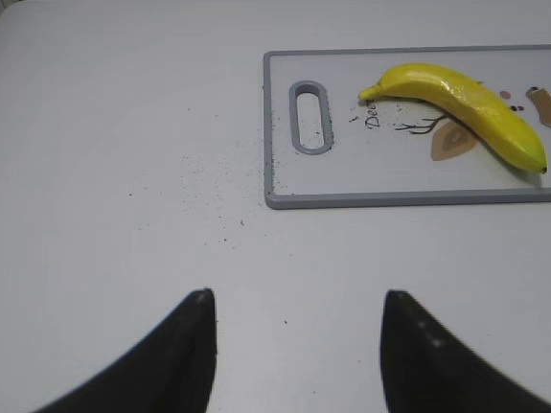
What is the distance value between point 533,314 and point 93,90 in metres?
0.48

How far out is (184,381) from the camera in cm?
9.2

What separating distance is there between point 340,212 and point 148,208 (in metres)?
0.17

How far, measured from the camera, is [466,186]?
1.352 ft

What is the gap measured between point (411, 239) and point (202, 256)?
0.17m

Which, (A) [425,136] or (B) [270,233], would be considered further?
(A) [425,136]

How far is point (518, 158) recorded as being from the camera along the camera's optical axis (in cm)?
40.3

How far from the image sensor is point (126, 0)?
647 millimetres

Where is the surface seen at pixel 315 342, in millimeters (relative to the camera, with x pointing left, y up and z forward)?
(-29, -97, 336)

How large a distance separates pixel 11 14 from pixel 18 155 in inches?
11.26

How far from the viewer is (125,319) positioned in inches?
13.97

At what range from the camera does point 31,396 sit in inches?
12.74

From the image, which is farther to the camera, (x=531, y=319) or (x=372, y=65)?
(x=372, y=65)

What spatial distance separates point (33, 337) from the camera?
0.35 meters

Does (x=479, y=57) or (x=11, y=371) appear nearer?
(x=11, y=371)

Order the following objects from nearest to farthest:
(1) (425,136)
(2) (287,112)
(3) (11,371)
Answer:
(3) (11,371)
(1) (425,136)
(2) (287,112)

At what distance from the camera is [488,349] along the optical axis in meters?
0.33

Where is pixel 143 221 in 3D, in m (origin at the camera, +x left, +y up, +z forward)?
(0.114, -0.013, 0.411)

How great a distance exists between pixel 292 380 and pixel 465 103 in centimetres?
29.7

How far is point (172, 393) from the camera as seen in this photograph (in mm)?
85

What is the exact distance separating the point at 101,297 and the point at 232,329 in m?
0.11

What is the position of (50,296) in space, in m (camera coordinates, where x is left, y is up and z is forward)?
(0.172, -0.069, 0.370)

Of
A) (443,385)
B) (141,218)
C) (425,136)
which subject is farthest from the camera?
(425,136)
